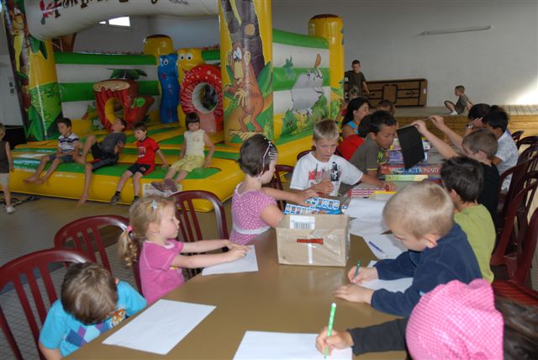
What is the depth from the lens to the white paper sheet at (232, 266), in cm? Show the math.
Opposite edges: (201, 270), (257, 262)
Actual span parallel to the image plane ~ 22.5 cm
Span in the image = sqrt((257 - 201)**2 + (270 - 262)**2) = 57 px
Focal length ~ 420 px
Distance from the camera = focal length * actual span / span in the image = 420 * 22.5 / 57 = 165.8 cm
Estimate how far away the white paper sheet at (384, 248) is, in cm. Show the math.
Opposite edges: (362, 236), (406, 250)
Actual span parallel to the image plane ~ 20.1 cm
Span in the image = sqrt((406 - 362)**2 + (250 - 236)**2) = 46 px
Distance from the camera = focal length * actual span / span in the image = 420 * 20.1 / 46 = 183.5 cm
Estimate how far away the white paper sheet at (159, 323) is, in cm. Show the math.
Opposite edges: (102, 343), (215, 306)
Actual span parallel to the image plane ~ 36.1 cm
Span in the image = sqrt((215 - 102)**2 + (343 - 306)**2) = 119 px
Distance from the camera = focal length * actual span / span in the image = 420 * 36.1 / 119 = 127.4 cm
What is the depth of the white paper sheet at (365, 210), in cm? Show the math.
Opposite edges: (344, 211), (382, 216)
Actual span parallel to the image plane ~ 20.7 cm
Span in the image = sqrt((382 - 344)**2 + (216 - 211)**2) = 38 px
Distance from the camera = focal length * actual span / span in the image = 420 * 20.7 / 38 = 228.8 cm
